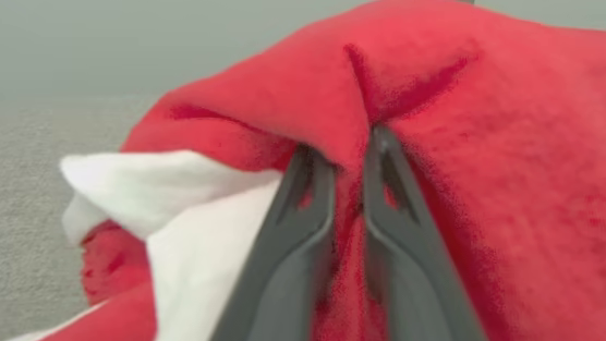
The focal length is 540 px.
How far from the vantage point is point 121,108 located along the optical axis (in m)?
0.364

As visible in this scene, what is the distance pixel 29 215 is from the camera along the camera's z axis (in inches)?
11.11

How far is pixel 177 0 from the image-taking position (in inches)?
24.41

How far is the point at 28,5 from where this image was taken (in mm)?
612

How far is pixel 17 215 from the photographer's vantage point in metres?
0.282

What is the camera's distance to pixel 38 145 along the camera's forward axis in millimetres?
328

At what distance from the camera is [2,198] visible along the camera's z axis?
0.292 metres

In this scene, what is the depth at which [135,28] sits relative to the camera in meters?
0.642

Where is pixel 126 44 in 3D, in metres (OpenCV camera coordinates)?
(-0.215, -0.156, 0.654)

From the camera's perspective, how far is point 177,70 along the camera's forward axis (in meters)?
0.681
